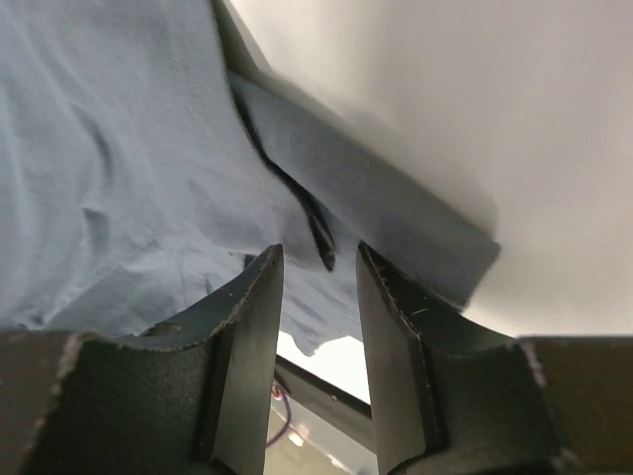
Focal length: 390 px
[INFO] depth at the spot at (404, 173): 132 mm.
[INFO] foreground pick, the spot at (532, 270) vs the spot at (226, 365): The spot at (226, 365).
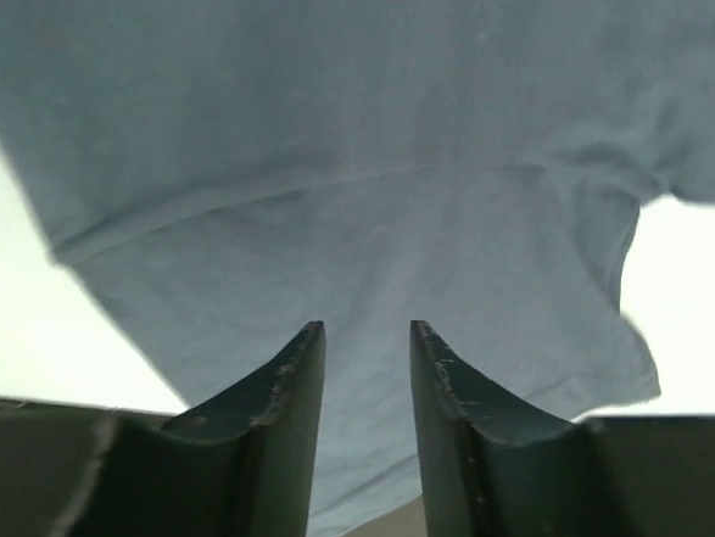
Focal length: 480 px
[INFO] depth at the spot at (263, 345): 206 mm.
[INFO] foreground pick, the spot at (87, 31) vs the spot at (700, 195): The spot at (87, 31).
